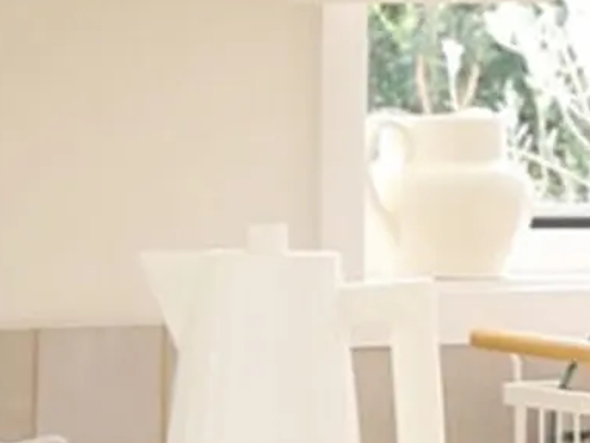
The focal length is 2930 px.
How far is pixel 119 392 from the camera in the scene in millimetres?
2460

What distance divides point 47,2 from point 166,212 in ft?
0.67

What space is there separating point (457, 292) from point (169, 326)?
40 cm

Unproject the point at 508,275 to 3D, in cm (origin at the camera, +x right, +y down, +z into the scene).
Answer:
(20, 5, 271)

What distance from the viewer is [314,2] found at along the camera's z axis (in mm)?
2493

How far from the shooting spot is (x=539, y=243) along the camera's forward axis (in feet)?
9.26

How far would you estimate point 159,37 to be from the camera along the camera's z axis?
248 centimetres

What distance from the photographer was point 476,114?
2654 millimetres

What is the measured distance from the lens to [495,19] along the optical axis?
2844mm

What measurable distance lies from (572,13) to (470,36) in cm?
13

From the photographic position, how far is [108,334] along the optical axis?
2454 mm

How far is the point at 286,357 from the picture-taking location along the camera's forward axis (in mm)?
2194

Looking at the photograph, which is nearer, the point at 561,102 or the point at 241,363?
the point at 241,363

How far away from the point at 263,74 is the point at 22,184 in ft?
0.79

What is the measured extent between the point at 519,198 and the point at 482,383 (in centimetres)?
18

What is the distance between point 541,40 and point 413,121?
0.28 metres

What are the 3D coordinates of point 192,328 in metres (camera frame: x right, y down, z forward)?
(-0.08, 0.08, 2.23)

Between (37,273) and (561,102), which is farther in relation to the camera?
(561,102)

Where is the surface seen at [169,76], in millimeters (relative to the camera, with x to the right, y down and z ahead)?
(-107, -123, 2483)

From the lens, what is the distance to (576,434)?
8.17 ft
